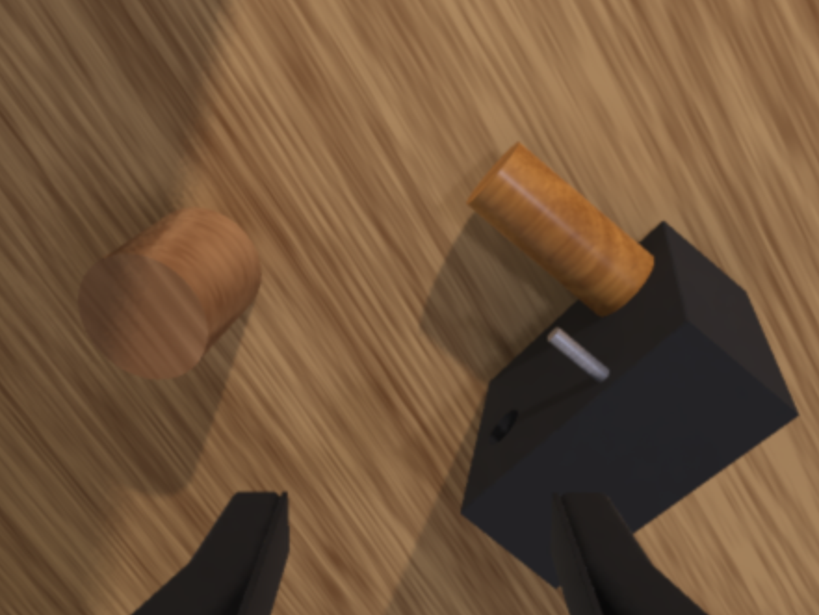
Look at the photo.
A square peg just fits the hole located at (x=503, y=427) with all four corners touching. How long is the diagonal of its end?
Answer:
0.014m
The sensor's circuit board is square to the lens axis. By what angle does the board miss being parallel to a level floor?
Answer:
29°
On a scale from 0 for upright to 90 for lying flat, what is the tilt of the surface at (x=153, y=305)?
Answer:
90°
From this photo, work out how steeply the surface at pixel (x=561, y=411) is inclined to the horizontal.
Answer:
89°
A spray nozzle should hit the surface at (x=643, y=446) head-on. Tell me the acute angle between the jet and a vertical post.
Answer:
0°
